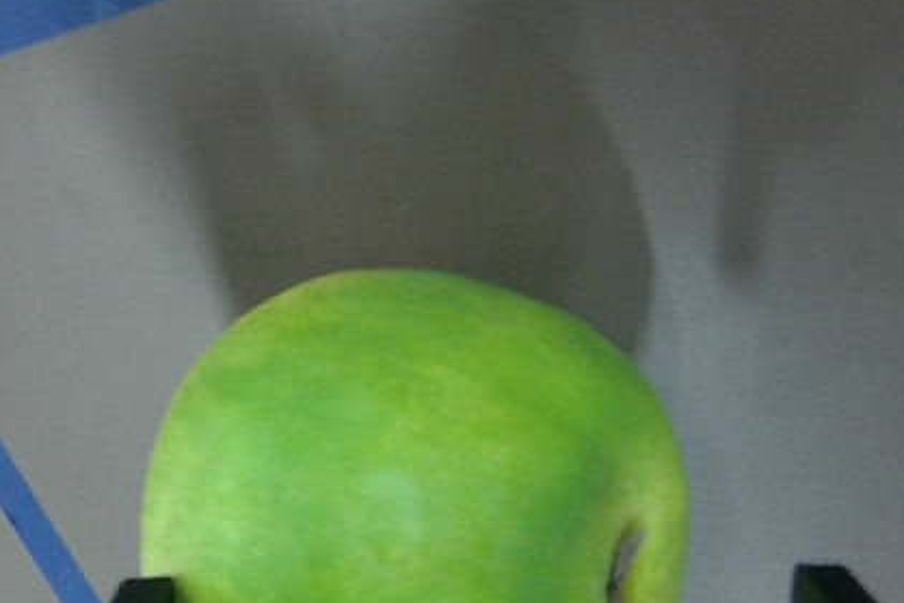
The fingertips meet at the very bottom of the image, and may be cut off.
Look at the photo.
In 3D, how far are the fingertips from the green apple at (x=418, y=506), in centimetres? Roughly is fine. 4
